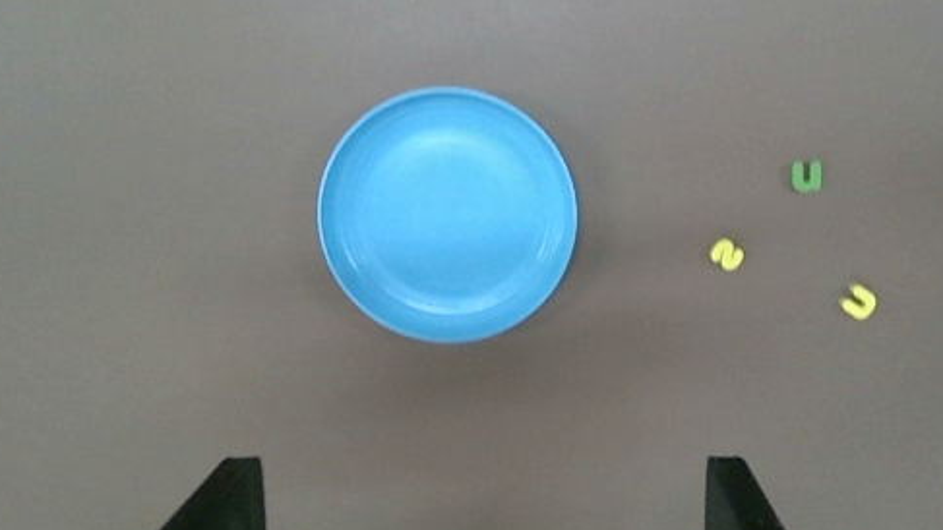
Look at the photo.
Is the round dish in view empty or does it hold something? It is empty.
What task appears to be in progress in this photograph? Possibly placing small letters on a plate
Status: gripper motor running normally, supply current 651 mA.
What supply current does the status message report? The reported supply current is 651 mA.
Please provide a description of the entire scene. A blue plate with nothing on it rests on a plain greyish-brown surface. To its right lie three small letter-shaped pieces, one green and two yellow. The dark tips of a gripper are visible at the lower edge of the view.
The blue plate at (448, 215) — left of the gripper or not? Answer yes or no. yes
